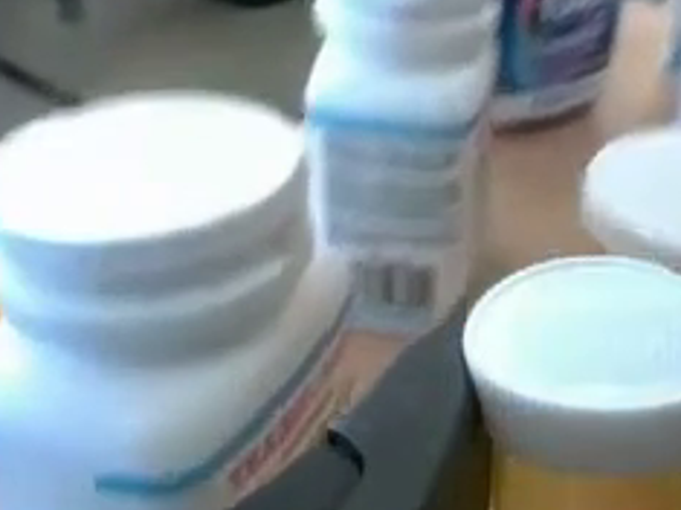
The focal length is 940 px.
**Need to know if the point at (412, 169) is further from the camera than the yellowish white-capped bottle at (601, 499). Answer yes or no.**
Yes.

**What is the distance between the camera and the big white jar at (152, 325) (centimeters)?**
10.8cm from the camera.

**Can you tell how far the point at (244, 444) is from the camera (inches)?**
The depth is 4.7in.

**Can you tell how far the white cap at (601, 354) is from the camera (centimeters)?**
Close to 8.6cm.

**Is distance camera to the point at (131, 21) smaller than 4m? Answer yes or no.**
Yes.

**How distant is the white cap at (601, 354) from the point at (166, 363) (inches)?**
roughly 2.0in

